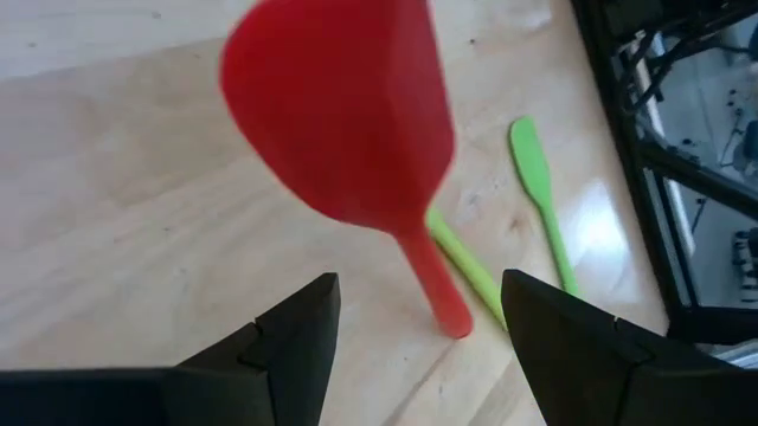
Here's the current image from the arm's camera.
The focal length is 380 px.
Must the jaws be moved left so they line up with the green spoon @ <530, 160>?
No.
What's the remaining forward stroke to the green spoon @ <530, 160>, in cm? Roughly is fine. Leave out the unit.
19
